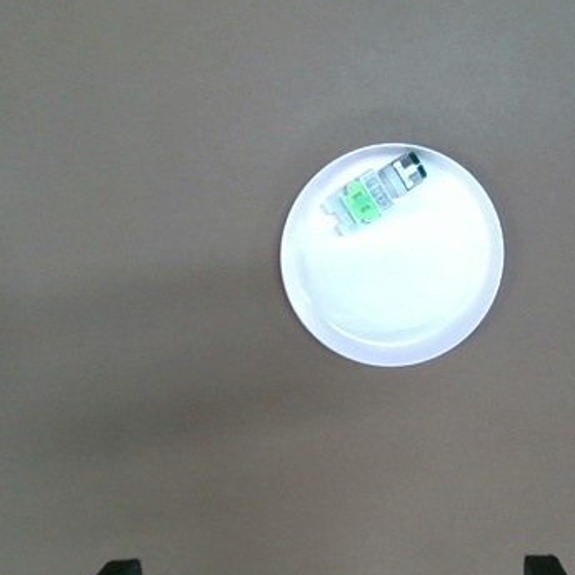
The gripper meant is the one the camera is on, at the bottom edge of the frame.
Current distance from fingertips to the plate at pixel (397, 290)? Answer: ~15.9 inches
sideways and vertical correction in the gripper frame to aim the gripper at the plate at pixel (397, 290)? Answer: 1.2 inches to the right, 2.0 inches up
